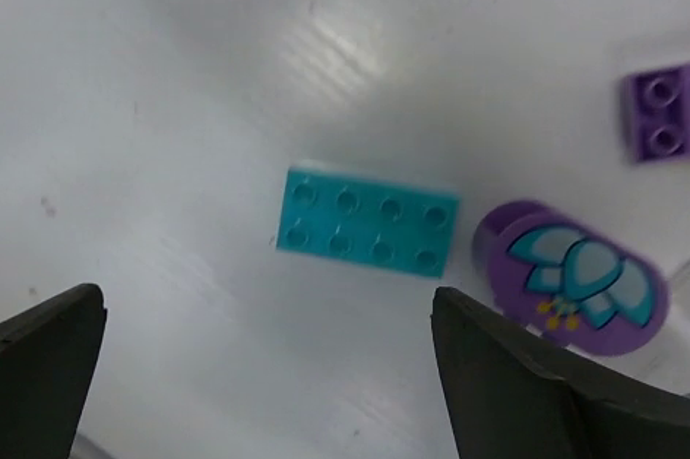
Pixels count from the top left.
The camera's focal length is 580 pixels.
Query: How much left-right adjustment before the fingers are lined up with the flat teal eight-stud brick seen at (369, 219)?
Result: Laterally, the flat teal eight-stud brick seen at (369, 219) lies away from the gripper tips by 3.5 centimeters right.
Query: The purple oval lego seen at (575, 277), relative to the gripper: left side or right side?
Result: With respect to the fingers, the purple oval lego seen at (575, 277) is located on the right.
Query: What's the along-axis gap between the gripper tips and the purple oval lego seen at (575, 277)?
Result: Counting only the direction the gripper points, the purple oval lego seen at (575, 277) is ahead of the jaw tips by 3.0 centimeters.
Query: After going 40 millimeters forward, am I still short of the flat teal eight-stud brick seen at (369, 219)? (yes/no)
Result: yes
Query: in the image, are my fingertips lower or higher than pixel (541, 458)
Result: The fingertips are higher in the image.
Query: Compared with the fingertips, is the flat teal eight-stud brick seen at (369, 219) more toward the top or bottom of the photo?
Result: The flat teal eight-stud brick seen at (369, 219) is closer to the top edge than the fingertips.
